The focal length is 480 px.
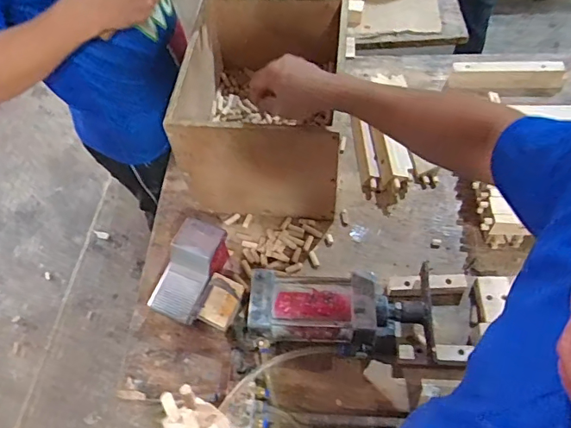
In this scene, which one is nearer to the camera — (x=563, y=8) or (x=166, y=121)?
(x=166, y=121)

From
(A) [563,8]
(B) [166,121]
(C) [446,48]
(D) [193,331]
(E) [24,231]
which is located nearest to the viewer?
(B) [166,121]

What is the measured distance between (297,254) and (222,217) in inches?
6.48

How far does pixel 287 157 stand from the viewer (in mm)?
716

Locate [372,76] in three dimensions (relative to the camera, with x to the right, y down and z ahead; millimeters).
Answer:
(190, -302, 1059)

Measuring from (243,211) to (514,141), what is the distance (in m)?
0.527

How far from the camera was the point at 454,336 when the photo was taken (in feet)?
2.462

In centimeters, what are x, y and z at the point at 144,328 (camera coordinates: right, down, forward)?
(-23.5, 19.1, 80.0)

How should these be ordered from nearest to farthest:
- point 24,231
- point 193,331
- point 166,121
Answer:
point 166,121, point 193,331, point 24,231

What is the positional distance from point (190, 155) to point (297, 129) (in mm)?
189

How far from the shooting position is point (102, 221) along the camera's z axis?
6.195 ft

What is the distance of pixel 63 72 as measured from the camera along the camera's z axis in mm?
839

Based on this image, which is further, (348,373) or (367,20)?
(367,20)

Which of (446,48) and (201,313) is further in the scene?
(446,48)

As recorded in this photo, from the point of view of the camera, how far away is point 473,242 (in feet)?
2.770

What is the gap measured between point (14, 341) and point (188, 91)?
4.379 ft

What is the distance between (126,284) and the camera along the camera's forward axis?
1.725 meters

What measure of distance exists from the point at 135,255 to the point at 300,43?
1.156 metres

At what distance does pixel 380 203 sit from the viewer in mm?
891

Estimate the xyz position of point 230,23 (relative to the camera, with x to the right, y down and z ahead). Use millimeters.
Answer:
(-104, -361, 918)

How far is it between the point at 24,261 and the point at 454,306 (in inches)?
63.63

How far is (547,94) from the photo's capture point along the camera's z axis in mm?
1025

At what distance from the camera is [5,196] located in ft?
6.503
